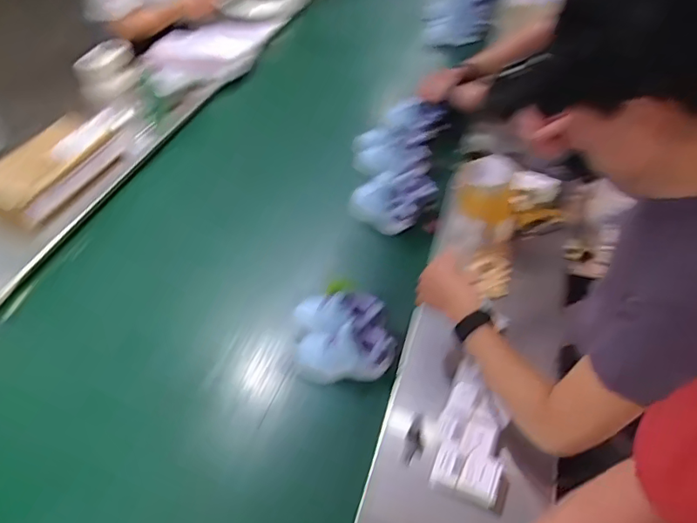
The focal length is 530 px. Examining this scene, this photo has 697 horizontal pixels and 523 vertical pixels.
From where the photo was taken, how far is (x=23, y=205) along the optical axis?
1.094 m

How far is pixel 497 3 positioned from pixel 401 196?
954 mm

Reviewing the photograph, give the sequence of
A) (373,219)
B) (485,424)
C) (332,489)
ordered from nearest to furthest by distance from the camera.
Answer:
(485,424), (373,219), (332,489)

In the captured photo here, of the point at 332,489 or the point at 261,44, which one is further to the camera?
the point at 261,44

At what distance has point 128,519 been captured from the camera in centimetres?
110.6

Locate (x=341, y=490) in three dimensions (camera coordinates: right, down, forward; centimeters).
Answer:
(-1.5, 52.7, 122.8)

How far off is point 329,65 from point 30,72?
3.849 feet

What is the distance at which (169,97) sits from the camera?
5.064 feet

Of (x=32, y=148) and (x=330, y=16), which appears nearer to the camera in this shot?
(x=32, y=148)

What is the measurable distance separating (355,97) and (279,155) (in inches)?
14.67

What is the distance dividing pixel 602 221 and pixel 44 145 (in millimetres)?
1190

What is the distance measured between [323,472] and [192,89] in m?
1.112

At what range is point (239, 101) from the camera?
182.0 cm

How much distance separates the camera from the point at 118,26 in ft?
5.638

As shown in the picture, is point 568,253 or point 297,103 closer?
point 568,253

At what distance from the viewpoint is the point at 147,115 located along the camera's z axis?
1.308 metres

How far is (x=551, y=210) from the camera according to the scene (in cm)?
107.8

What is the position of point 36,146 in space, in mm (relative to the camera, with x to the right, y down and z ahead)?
(-644, -236, 1099)

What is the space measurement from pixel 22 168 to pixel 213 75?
75.8 cm

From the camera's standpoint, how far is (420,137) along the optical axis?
4.229 ft

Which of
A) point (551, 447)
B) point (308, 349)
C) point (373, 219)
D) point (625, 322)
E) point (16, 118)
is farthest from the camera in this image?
point (16, 118)

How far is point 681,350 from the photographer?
1.730 ft

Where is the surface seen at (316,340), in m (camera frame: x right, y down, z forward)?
(-0.051, 0.127, 0.858)
